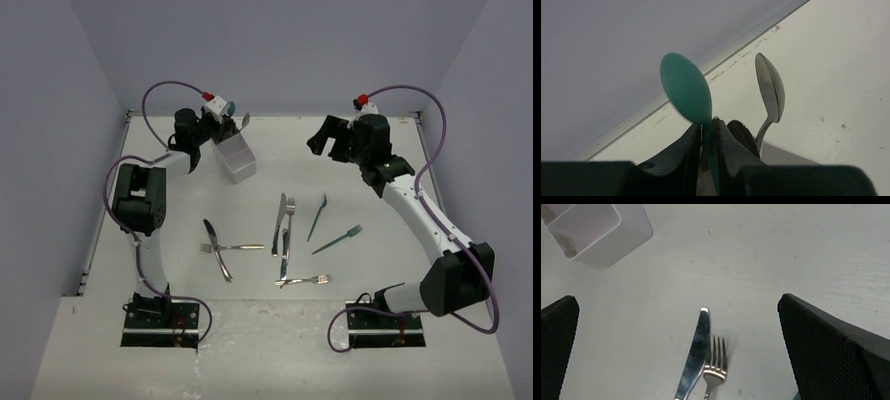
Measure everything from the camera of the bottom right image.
[request] From the wrist camera, does the silver knife at (x=691, y=379) show up left or right of the gripper? Return JSON.
[reply] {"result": "right"}
[request] If I wanted my jaws lined up with the white containers at (x=583, y=206), how far would I slide sideways (centimeters)? Round it. Return JSON. Positive means right.
[reply] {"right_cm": -12}
[request] Distance of the white containers at (x=583, y=206) from the lens (centimeters)? Round it. Return JSON.
[reply] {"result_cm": 42}
[request] how far forward along the approach axis is the silver knife at (x=691, y=379) relative to the finger tips
(in centimeters) Round it. Return JSON.
[reply] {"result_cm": 6}
